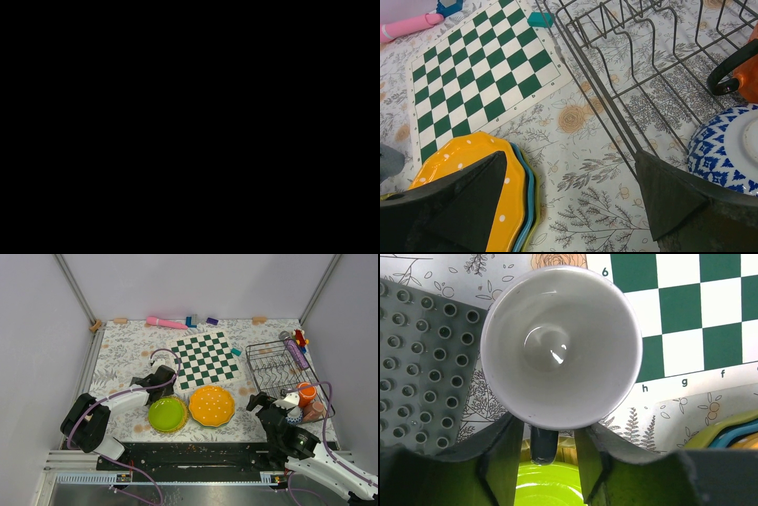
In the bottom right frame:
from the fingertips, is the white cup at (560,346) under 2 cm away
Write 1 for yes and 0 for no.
0
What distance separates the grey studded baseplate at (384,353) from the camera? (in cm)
15.8 cm, roughly.
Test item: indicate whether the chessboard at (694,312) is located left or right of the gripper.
right
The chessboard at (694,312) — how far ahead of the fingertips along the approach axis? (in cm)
Something like 8.4 cm.
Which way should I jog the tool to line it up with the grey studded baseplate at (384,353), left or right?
Easy: left.
